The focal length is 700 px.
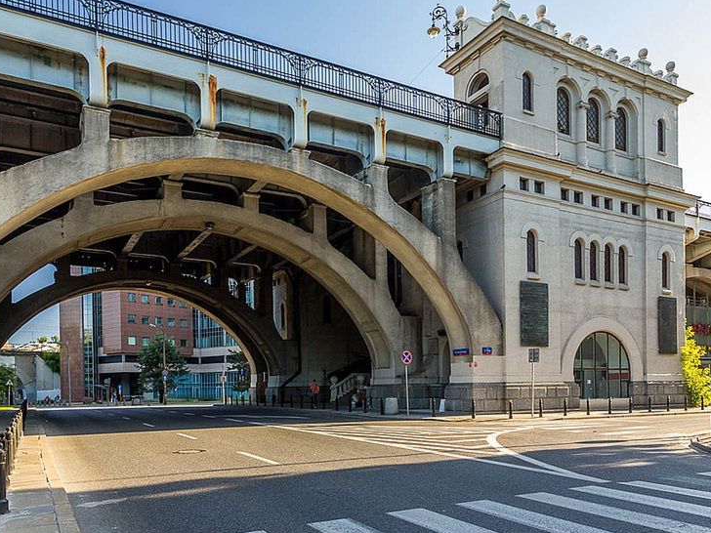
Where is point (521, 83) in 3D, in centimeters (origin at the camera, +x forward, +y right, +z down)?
(3341, 788, -872)

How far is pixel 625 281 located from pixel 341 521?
3199cm

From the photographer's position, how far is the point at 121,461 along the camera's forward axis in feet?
49.7

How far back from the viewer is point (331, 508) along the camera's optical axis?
30.9 feet

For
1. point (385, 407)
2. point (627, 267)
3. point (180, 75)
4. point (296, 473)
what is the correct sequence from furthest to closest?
1. point (627, 267)
2. point (385, 407)
3. point (180, 75)
4. point (296, 473)

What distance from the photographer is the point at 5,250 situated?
29.2 meters

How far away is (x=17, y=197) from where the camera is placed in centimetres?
2168

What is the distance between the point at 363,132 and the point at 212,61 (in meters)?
7.59

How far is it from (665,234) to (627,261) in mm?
3671

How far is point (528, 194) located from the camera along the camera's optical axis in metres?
32.8

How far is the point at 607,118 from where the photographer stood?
37.4m

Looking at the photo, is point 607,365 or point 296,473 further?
point 607,365

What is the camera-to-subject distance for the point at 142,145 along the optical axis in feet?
79.7

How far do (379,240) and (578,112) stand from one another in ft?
43.9

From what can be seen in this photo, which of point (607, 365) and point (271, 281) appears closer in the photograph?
point (607, 365)

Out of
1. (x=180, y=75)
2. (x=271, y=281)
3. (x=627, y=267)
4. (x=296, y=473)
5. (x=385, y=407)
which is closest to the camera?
(x=296, y=473)

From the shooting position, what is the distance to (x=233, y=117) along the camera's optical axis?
2733 cm

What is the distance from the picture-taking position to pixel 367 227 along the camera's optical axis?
101ft

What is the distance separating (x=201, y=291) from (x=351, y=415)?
20.9 m

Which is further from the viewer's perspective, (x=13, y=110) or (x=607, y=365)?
(x=607, y=365)

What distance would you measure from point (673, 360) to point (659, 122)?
44.2 ft

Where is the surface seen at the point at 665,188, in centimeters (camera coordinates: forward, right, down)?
(3853, 1701, -426)

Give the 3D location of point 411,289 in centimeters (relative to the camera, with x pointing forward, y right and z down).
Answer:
(3758, 301, 123)
